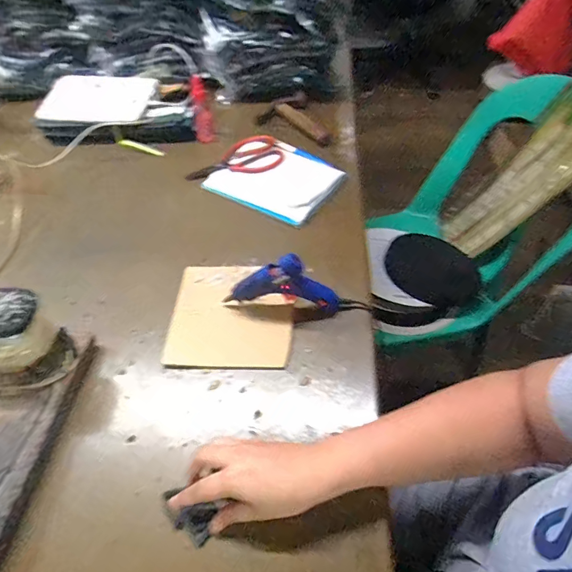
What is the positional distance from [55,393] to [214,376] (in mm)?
177

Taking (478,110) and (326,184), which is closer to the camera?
(326,184)

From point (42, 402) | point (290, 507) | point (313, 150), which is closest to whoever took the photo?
point (290, 507)

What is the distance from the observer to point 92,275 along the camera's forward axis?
61.9 centimetres

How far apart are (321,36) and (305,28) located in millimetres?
41

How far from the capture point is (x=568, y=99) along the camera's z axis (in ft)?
2.472

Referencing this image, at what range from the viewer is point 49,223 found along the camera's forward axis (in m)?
0.686

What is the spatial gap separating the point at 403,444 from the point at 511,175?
0.709 meters

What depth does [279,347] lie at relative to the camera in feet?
1.656

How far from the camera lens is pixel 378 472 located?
36.3cm

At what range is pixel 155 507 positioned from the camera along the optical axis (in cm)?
40.1

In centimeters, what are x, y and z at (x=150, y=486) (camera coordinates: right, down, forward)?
(-13.7, 20.3, 41.6)

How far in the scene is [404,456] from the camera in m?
0.365

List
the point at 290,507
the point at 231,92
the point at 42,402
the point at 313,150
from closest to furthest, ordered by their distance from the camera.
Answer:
the point at 290,507 → the point at 42,402 → the point at 313,150 → the point at 231,92

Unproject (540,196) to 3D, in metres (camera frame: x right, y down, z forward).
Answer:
(0.486, -0.170, 0.789)

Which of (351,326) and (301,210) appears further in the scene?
(301,210)

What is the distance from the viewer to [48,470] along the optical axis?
0.421 m

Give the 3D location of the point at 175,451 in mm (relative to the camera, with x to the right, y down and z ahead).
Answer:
(-118, 176, 437)

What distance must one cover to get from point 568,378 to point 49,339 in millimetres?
497

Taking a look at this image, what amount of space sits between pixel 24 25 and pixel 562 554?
1.236 meters

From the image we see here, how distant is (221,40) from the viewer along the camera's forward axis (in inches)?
33.24

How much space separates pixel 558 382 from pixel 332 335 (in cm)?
25.2
